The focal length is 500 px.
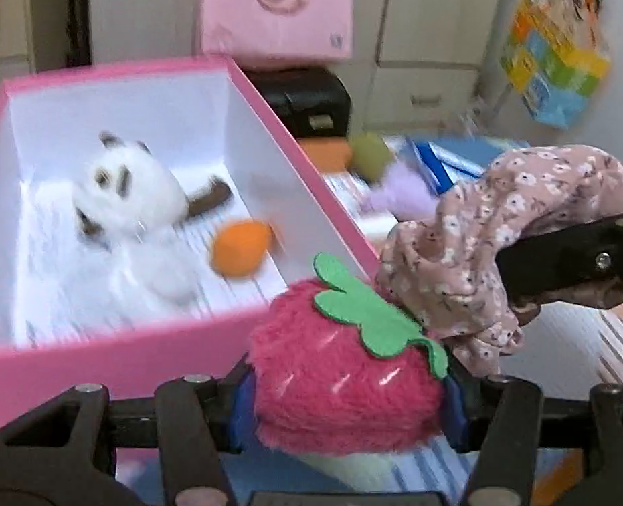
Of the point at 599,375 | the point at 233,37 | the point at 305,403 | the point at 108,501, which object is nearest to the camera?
the point at 108,501

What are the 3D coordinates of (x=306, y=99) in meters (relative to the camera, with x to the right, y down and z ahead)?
(-0.012, -0.310, 0.977)

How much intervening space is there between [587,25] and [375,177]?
790mm

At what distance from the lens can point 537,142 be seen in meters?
1.149

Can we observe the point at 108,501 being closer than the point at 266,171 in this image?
Yes

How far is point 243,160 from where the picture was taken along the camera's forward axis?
0.408 metres

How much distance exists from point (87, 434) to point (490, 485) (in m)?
0.066

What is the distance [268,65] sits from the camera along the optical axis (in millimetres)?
988

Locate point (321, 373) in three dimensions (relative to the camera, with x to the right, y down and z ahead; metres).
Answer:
(0.002, 0.031, 0.126)

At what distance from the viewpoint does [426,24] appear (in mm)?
1178

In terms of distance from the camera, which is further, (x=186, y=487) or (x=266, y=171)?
(x=266, y=171)

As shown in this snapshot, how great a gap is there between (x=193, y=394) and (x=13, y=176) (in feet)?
1.154

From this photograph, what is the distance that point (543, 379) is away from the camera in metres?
0.316

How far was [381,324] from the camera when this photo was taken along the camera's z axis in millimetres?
136

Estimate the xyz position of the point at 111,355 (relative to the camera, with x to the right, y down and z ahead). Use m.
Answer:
(-0.078, 0.040, 0.180)

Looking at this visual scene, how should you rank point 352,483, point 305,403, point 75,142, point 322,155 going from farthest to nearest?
point 322,155, point 75,142, point 352,483, point 305,403

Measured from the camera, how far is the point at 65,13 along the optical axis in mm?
1105

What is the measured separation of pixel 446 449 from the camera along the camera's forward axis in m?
0.268

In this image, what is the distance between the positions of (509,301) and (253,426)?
0.088 meters

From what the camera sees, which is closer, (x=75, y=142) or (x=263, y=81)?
(x=75, y=142)

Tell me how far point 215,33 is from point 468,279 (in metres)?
0.925

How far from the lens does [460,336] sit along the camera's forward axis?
136 millimetres

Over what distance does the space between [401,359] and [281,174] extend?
220 millimetres
